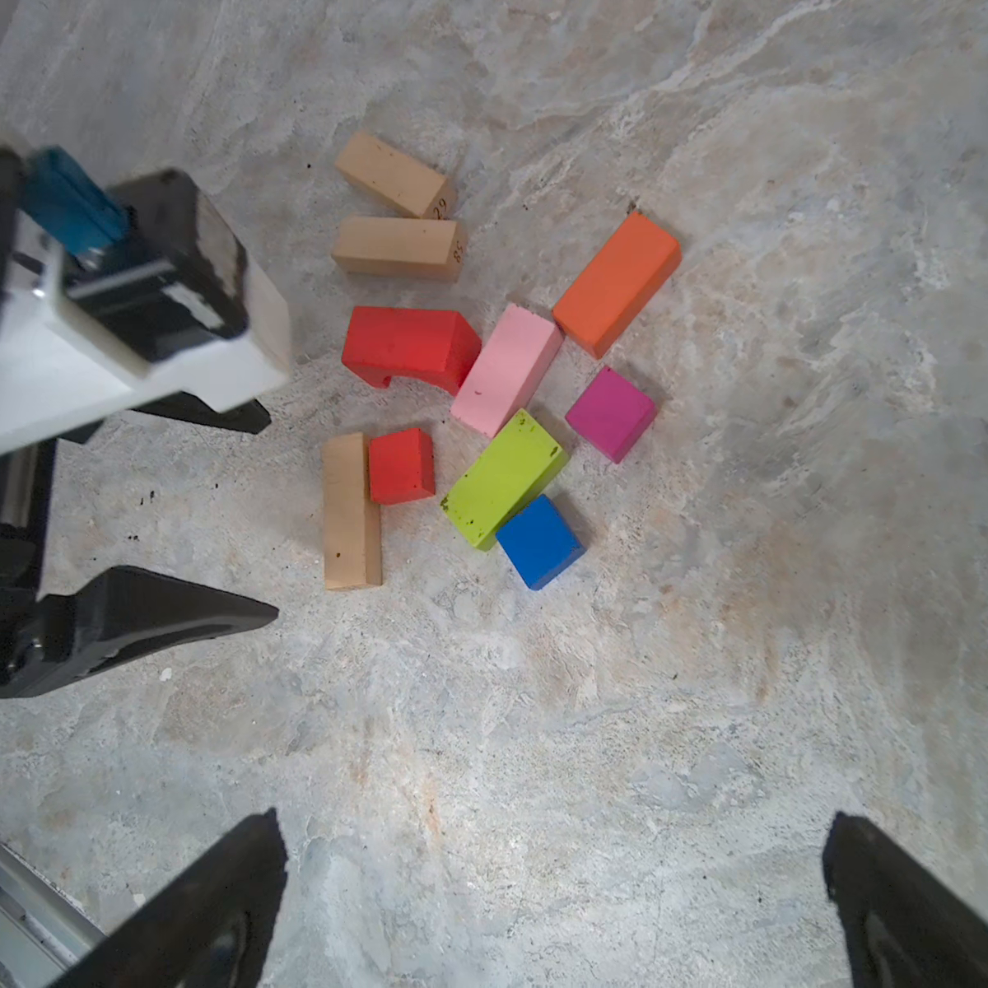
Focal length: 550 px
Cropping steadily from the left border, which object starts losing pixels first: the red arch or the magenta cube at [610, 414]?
The red arch.
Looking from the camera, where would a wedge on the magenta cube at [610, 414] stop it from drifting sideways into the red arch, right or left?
Left.
